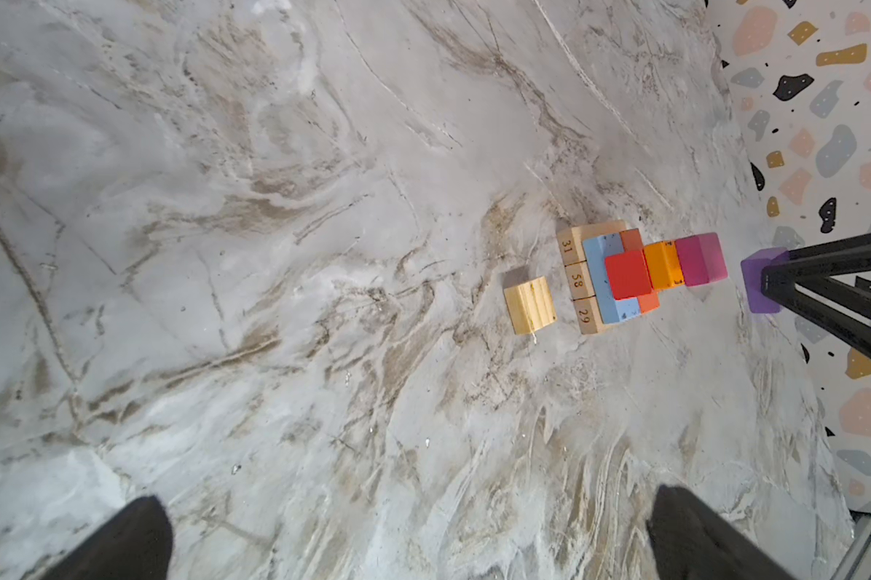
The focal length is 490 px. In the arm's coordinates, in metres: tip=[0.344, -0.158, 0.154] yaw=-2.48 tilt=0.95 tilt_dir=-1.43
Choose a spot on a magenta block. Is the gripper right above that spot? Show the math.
Magenta block: pixel (699, 260)
Where the gripper would land: (210, 470)
Gap right in the image: about 0.267 m
Gap up in the image: about 0.108 m
Image right, in the arm's axes = (cos(yaw), sin(yaw)) = (cos(-2.48), sin(-2.48)) = (-0.789, -0.614)
Image up, in the arm's axes = (-sin(yaw), cos(yaw)) = (0.614, -0.789)
Move = gap right * image right + gap up * image up = 0.267 * (-0.789, -0.614) + 0.108 * (0.614, -0.789) = (-0.144, -0.249) m
Goal = tip + move = (0.344, -0.158) + (-0.144, -0.249) = (0.200, -0.407) m
Length of the move = sqrt((-0.144)^2 + (-0.249)^2) = 0.288 m
Lined up (within 0.02 m)? 0.288 >= 0.02, so no
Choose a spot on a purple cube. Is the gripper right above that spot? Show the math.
Purple cube: pixel (751, 266)
Where the gripper would land: (210, 470)
Gap right in the image: about 0.251 m
Gap up in the image: about 0.093 m
Image right, in the arm's axes = (cos(yaw), sin(yaw)) = (cos(-2.48), sin(-2.48)) = (-0.789, -0.614)
Image up, in the arm's axes = (-sin(yaw), cos(yaw)) = (0.614, -0.789)
Move = gap right * image right + gap up * image up = 0.251 * (-0.789, -0.614) + 0.093 * (0.614, -0.789) = (-0.141, -0.227) m
Goal = tip + move = (0.344, -0.158) + (-0.141, -0.227) = (0.203, -0.385) m
Length of the move = sqrt((-0.141)^2 + (-0.227)^2) = 0.267 m
Lined up (within 0.02 m)? 0.267 >= 0.02, so no
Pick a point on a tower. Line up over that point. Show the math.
Tower: pixel (623, 278)
Where the gripper would land: (210, 470)
Gap right in the image: about 0.254 m
Gap up in the image: about 0.105 m
Image right, in the arm's axes = (cos(yaw), sin(yaw)) = (cos(-2.48), sin(-2.48)) = (-0.789, -0.614)
Image up, in the arm's axes = (-sin(yaw), cos(yaw)) = (0.614, -0.789)
Move = gap right * image right + gap up * image up = 0.254 * (-0.789, -0.614) + 0.105 * (0.614, -0.789) = (-0.136, -0.239) m
Goal = tip + move = (0.344, -0.158) + (-0.136, -0.239) = (0.208, -0.397) m
Length of the move = sqrt((-0.136)^2 + (-0.239)^2) = 0.275 m
Lined up already (within 0.02 m)? 0.275 >= 0.02, so no
